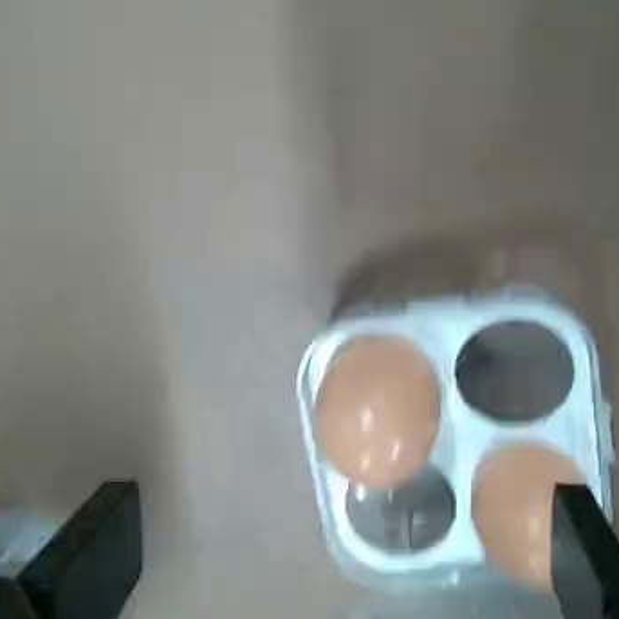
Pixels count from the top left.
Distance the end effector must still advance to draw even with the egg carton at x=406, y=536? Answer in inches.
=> Around 3.9 in to go.
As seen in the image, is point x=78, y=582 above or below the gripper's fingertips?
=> In the image, point x=78, y=582 is below the gripper's fingertips.
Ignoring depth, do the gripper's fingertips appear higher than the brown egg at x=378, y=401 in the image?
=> No.
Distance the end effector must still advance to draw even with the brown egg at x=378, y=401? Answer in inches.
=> Around 2.8 in to go.
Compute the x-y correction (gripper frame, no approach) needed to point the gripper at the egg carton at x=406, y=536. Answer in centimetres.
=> Shift 1.4 cm right and 6.2 cm down.
